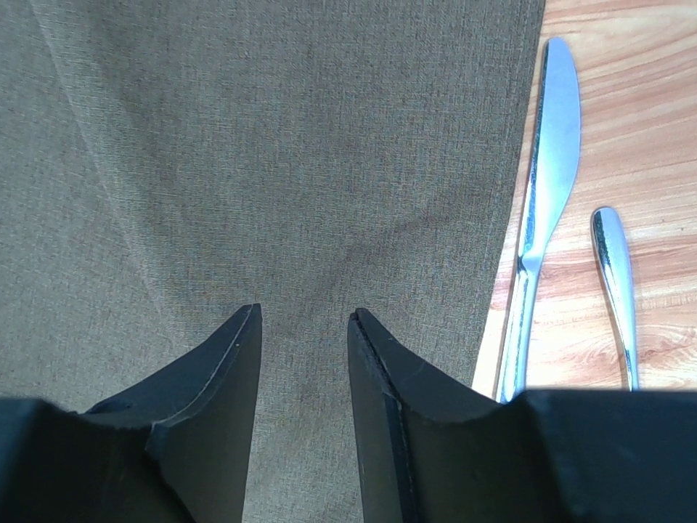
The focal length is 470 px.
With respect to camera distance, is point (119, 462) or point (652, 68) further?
point (652, 68)

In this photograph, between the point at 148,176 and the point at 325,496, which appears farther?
the point at 325,496

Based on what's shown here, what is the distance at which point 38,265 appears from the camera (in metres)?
0.30

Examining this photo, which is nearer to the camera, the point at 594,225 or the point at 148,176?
the point at 594,225

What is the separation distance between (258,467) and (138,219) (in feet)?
0.61

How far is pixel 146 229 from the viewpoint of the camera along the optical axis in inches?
11.36

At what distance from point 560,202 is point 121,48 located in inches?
10.39

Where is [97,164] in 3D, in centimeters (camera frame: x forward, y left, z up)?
(28.3, 16.0, 6.2)

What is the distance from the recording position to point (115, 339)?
309mm

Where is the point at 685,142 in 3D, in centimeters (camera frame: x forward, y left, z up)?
(24.3, -16.4, 5.8)

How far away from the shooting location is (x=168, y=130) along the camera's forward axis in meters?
0.27

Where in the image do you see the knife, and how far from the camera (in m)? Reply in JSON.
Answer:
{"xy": [543, 163], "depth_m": 0.251}

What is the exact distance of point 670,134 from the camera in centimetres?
24.3

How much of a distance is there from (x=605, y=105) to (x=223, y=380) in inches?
9.45

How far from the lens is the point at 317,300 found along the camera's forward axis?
0.29 meters

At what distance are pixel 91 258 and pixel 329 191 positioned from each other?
169 mm

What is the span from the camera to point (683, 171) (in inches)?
9.67

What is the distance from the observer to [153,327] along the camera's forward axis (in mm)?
304
